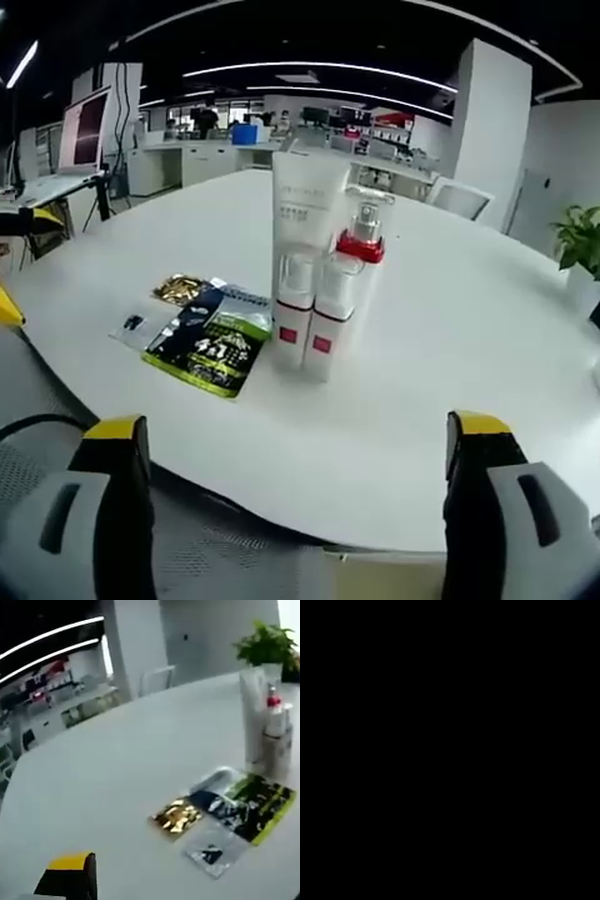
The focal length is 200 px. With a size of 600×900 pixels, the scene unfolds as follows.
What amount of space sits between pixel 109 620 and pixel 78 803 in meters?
2.888

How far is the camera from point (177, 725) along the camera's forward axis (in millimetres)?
639

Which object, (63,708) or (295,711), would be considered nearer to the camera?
(295,711)

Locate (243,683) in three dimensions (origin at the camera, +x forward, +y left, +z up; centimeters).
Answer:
(24.6, -12.4, 9.5)

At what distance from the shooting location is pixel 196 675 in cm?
315.4

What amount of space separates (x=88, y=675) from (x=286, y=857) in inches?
198.61

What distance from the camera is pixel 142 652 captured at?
2652mm

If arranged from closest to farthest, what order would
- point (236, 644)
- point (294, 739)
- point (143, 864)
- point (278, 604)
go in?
1. point (143, 864)
2. point (294, 739)
3. point (236, 644)
4. point (278, 604)

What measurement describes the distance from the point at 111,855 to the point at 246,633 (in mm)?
2856

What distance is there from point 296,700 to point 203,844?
2.309ft

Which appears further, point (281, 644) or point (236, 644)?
point (236, 644)

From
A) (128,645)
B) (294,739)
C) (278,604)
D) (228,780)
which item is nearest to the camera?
(228,780)

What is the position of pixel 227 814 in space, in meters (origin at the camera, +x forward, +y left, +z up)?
(0.260, -0.108, -0.092)

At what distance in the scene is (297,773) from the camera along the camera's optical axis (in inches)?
11.09

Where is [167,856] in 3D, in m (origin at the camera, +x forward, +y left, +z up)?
(0.232, -0.017, -0.137)

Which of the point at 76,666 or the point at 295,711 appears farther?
the point at 76,666

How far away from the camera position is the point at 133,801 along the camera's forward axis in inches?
14.04

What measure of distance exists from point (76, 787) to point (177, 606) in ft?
11.228

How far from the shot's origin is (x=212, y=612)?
236.3 cm

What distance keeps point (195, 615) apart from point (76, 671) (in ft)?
10.974

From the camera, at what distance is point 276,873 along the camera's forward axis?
0.157 m

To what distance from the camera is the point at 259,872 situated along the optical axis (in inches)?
6.58

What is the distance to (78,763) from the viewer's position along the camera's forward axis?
1.957 ft
